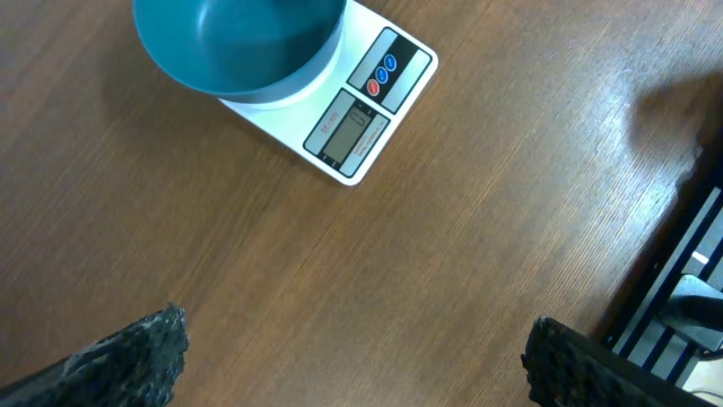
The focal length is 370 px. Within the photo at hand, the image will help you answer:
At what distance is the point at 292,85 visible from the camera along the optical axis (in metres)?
0.288

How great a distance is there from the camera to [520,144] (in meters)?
0.348

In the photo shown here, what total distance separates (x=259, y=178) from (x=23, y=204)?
0.835ft

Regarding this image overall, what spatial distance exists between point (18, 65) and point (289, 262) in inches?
14.73

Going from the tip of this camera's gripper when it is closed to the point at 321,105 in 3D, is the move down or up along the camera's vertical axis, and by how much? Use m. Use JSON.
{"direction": "up", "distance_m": 0.126}

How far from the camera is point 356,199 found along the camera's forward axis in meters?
0.353

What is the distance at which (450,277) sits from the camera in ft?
1.111

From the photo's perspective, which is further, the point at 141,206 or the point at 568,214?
the point at 141,206

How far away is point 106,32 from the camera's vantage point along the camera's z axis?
395 mm

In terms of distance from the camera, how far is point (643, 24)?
1.155 ft

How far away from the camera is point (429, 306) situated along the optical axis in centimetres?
33.7

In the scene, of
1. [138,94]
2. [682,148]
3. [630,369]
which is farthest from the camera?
[138,94]

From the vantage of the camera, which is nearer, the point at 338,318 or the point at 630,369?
the point at 630,369

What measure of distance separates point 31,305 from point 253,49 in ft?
1.115

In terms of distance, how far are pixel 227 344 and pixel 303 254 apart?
0.363ft

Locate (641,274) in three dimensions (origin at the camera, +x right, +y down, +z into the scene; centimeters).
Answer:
(25.1, 6.3, 32.7)

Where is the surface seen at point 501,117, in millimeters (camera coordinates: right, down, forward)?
(133, -84, 352)

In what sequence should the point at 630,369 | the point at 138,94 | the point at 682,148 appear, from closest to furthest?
the point at 630,369 → the point at 682,148 → the point at 138,94

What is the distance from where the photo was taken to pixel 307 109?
34.3 cm

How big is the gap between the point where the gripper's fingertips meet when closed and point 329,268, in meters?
0.256

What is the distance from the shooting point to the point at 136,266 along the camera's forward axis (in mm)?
362

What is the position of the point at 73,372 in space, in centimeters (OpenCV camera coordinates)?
(-4.9, 2.9, 6.2)

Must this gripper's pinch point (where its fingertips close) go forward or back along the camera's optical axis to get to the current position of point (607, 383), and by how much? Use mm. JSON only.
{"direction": "back", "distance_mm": 26}

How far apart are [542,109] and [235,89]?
0.288m

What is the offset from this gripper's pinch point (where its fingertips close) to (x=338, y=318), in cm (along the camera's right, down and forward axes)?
(-2.1, 7.2, 24.6)

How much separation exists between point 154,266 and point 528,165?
14.79 inches

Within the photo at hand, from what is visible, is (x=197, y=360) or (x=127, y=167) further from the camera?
(x=127, y=167)
